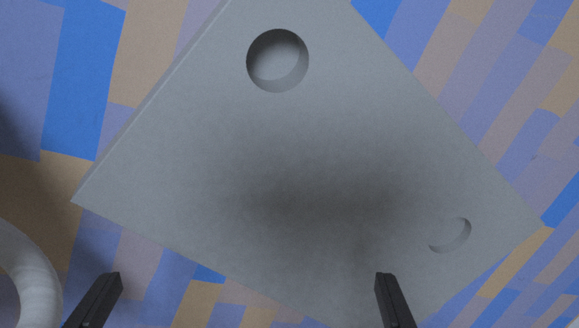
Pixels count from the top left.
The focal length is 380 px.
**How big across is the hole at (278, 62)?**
0.018 m

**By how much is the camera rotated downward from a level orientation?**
58°

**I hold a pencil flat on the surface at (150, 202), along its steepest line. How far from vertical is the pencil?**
90°

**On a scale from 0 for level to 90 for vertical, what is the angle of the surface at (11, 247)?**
47°

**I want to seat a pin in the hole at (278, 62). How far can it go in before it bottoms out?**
0.012 m

